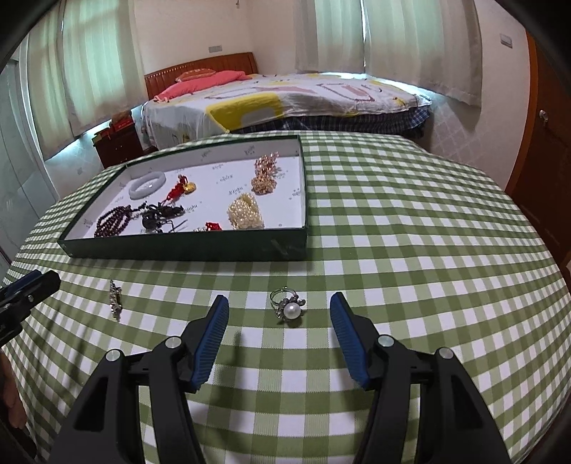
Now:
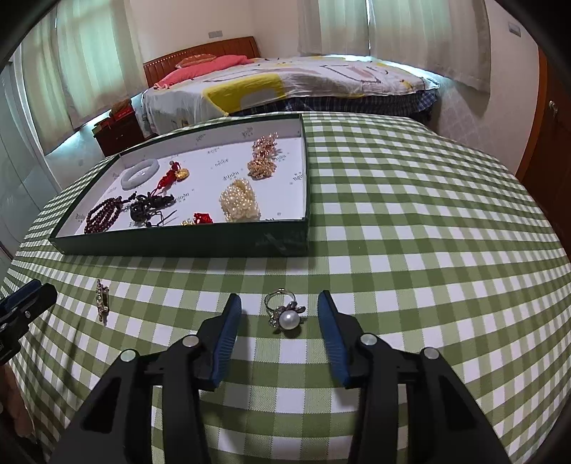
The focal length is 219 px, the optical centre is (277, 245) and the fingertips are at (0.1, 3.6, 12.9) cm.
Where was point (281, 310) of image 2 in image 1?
[285, 302]
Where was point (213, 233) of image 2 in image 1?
[223, 239]
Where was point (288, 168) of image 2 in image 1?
[288, 185]
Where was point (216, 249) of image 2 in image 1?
[226, 253]
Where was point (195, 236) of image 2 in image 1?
[206, 242]
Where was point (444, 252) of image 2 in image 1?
[426, 256]
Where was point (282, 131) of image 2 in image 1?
[282, 150]
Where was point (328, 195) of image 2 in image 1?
[323, 209]
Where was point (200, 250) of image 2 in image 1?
[211, 253]
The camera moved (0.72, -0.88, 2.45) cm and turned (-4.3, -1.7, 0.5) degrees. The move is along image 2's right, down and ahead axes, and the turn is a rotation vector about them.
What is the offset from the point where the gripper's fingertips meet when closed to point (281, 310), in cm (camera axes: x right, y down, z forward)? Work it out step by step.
Match in image 1: (285, 302)
Lens distortion: small
Corrected for the turn = (285, 302) rotated by (4.3, 1.7, -0.5) degrees = (292, 285)
Disparity in y = 285 − 310 = -25 px
Pixels from centre = 285 − 245 = 40 px
Depth = (focal length × move down − pixels from centre × move ahead) / disparity = (219 × (-0.88) − 40 × 2.45) / (-25) = (-192.72 − 98) / (-25) = -290.72 / (-25) = 11.6 cm
Right of the camera ≈ 0.2 cm
Down from the camera ≈ 3.6 cm
Offset = (right, down, depth) − fingertips = (0.2, 3.6, 11.6) − (0.1, 3.6, 12.9) = (0.1, 0.0, -1.3) cm
Would the fingertips close on that exact spot? yes
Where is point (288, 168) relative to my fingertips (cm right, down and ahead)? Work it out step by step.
Match in image 1: (288, 185)
Lens distortion: small
Corrected for the turn = (288, 185) rotated by (4.3, 1.7, -0.5) degrees = (294, 167)
Disparity in x = 294 − 288 = 6 px, too small to triangulate
Depth ≈ 22.4 cm
Right of the camera ≈ 1.2 cm
Down from the camera ≈ -8.2 cm
Offset = (right, down, depth) − fingertips = (1.2, -8.2, 22.4) − (0.1, 3.6, 12.9) = (1.1, -11.8, 9.5) cm
Would the fingertips close on that exact spot? no
